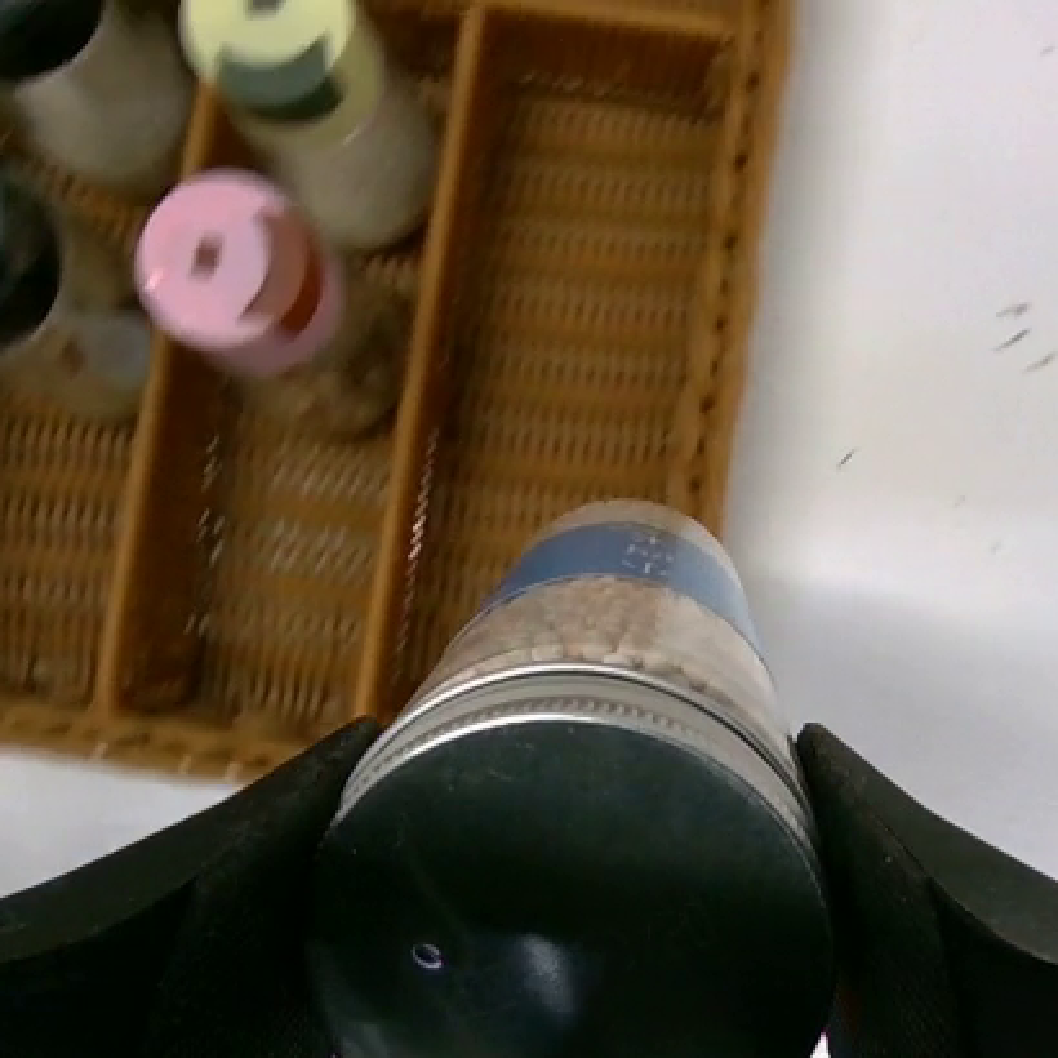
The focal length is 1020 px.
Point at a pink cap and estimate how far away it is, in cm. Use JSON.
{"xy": [233, 272], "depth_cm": 27.3}
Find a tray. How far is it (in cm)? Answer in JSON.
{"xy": [194, 587], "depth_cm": 37.5}
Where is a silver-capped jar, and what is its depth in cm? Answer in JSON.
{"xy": [571, 943], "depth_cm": 10.3}
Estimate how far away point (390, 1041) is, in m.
0.11
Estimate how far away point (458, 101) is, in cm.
33.2
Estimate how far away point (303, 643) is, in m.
0.38
